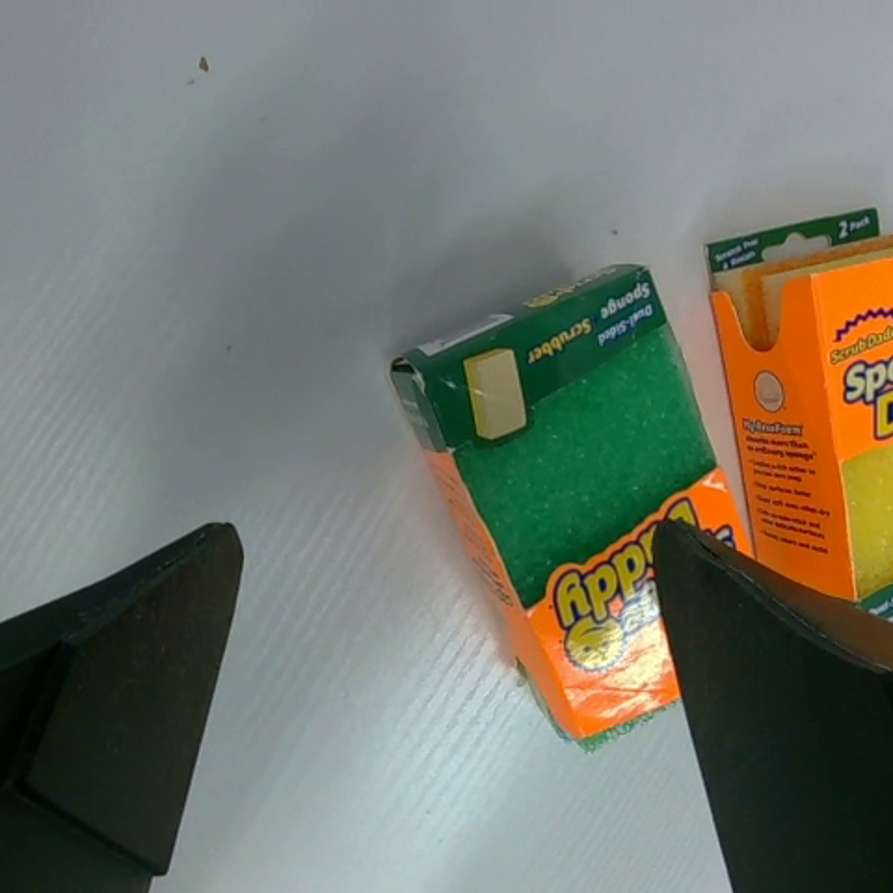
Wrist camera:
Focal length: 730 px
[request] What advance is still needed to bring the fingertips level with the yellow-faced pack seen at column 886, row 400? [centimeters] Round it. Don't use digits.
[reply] seven centimetres
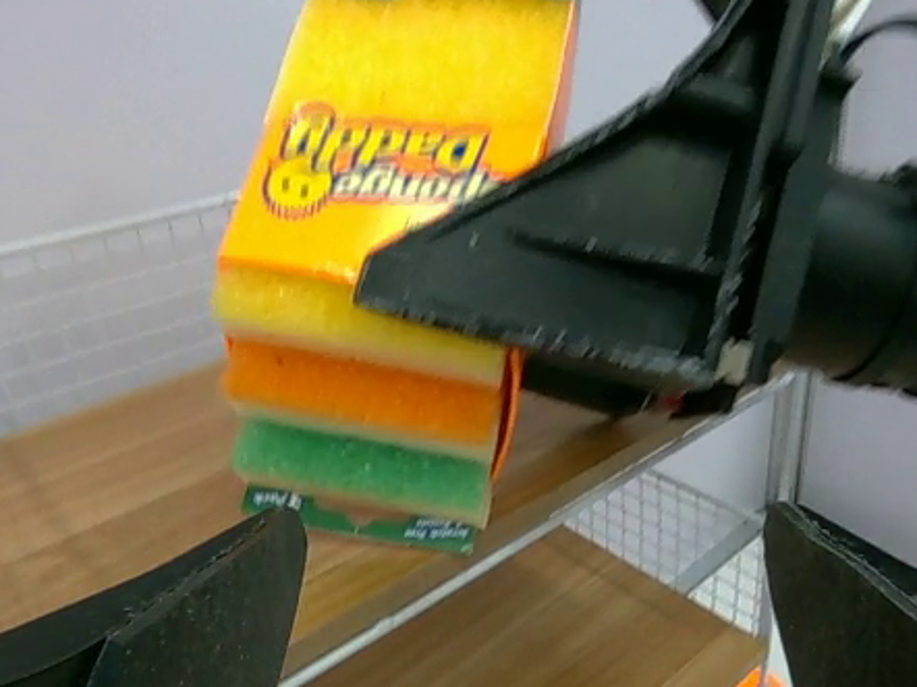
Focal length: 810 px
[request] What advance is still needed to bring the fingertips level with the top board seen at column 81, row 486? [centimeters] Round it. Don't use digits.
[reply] eight centimetres
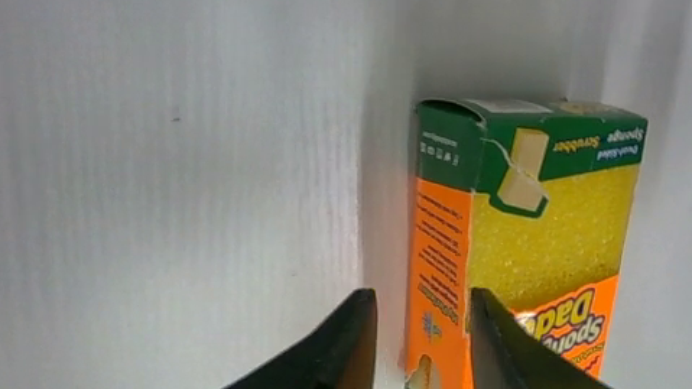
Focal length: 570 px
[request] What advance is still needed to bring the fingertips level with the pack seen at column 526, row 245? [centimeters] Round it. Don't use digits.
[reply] four centimetres
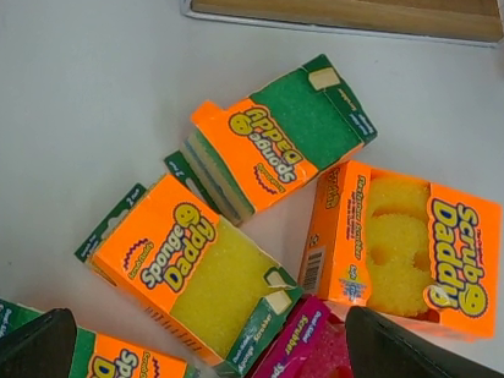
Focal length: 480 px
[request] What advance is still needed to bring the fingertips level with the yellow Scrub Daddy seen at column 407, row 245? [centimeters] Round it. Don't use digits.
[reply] fifteen centimetres
